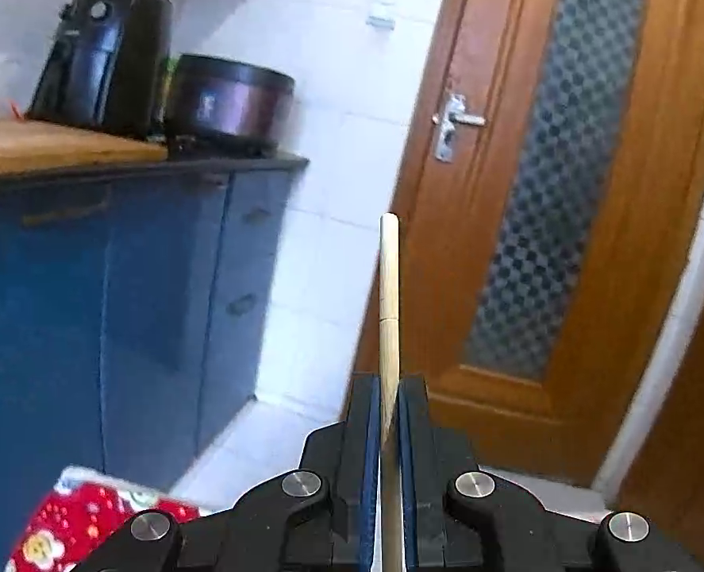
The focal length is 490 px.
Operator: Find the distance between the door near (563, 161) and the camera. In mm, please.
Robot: 1193
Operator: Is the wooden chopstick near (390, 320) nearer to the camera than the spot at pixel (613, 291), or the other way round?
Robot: wooden chopstick near (390, 320)
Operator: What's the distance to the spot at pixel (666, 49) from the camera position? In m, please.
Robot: 1.038
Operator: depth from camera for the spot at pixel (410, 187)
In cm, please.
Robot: 128.3
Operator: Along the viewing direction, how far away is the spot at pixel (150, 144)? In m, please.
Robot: 0.684
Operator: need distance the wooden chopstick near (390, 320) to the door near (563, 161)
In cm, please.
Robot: 124.3
